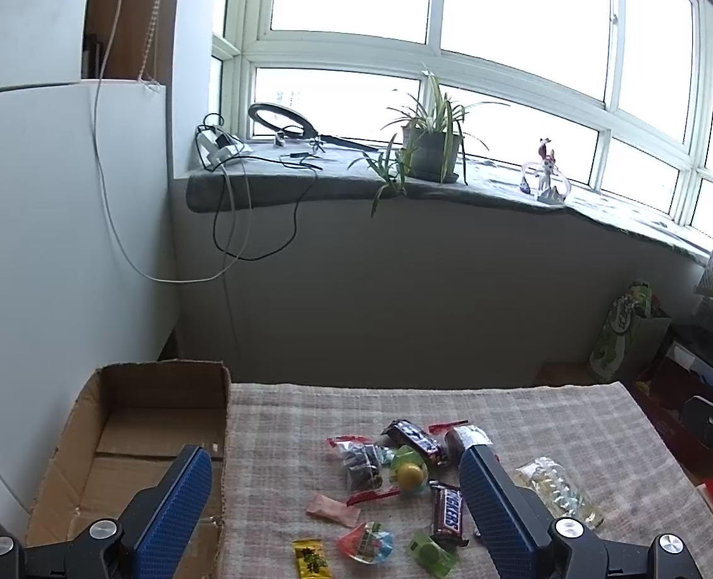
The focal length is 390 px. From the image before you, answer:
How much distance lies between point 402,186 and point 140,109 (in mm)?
502

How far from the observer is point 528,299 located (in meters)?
0.900

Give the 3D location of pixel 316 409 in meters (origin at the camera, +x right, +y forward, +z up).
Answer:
(-0.048, 0.445, -0.142)

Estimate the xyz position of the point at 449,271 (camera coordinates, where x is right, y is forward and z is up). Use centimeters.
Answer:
(20.5, 84.5, 4.3)

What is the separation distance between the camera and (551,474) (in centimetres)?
33.2

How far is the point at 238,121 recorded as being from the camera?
132.0 centimetres

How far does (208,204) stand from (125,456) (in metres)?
0.529

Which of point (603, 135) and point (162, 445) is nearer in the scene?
point (162, 445)

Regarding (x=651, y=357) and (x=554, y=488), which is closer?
(x=554, y=488)

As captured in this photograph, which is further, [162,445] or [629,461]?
[629,461]

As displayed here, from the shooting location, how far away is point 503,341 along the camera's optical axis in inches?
37.36

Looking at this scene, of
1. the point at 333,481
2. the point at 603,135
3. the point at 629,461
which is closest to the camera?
the point at 333,481

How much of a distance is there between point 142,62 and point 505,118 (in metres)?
1.375

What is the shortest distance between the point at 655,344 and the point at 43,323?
1.345 metres

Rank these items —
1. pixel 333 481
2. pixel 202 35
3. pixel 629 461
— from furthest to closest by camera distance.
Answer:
pixel 202 35 → pixel 629 461 → pixel 333 481

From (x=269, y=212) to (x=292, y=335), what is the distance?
0.284 meters

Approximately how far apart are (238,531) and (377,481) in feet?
0.469

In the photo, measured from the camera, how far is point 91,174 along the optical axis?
0.413 metres

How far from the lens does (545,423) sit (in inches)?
17.88

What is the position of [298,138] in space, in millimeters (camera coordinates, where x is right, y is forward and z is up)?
(-205, 1344, 561)

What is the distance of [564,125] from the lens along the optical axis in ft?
4.811

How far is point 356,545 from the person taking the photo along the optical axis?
11.00 inches

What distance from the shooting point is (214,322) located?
33.12 inches
